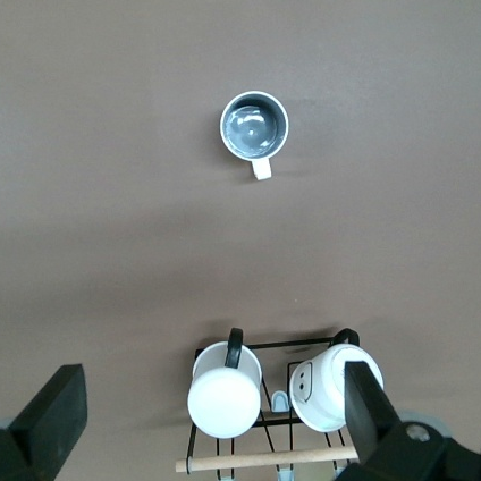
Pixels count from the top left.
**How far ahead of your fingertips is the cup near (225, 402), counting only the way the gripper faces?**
31.6cm.

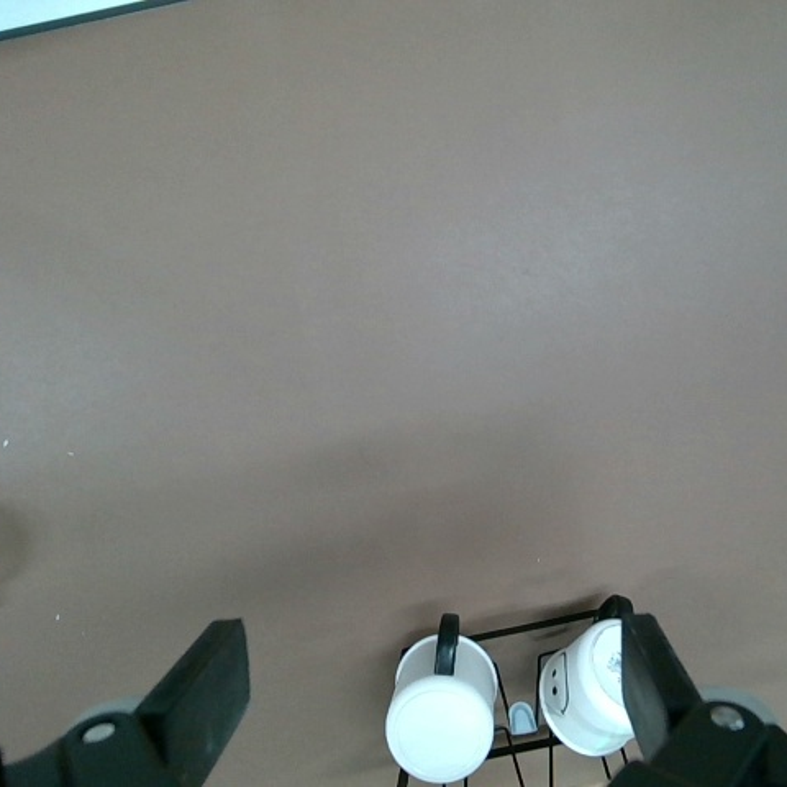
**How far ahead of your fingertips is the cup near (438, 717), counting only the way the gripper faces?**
29.8cm.

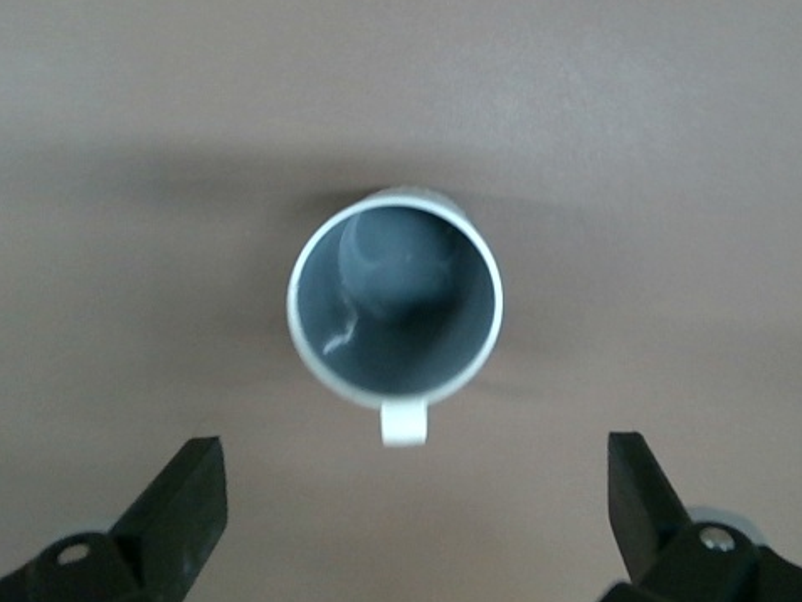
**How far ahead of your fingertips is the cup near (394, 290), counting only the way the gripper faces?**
18.7cm.

